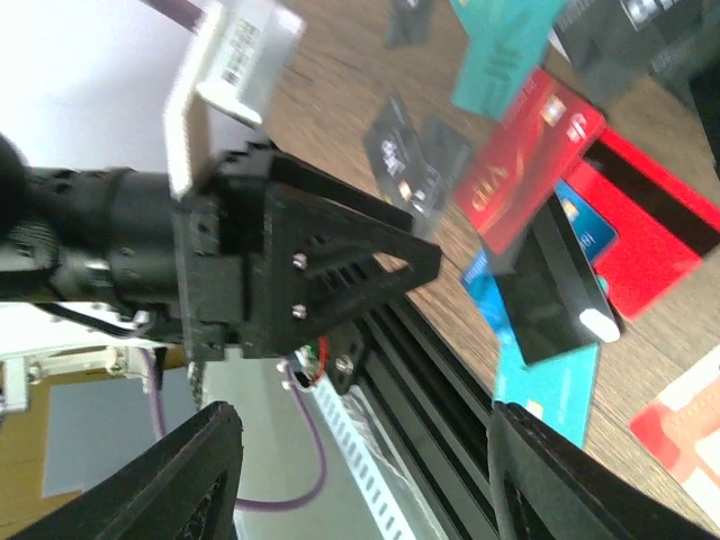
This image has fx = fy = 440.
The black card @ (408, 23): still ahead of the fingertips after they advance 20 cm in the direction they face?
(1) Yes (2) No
1
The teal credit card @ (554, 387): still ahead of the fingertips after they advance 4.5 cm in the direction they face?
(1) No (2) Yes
2
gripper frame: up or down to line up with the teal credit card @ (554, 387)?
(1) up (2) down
2
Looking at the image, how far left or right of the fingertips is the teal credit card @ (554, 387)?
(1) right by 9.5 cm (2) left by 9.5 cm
1
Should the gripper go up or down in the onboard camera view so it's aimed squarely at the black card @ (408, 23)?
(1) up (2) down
1
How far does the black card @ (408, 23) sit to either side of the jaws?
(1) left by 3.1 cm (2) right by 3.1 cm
2
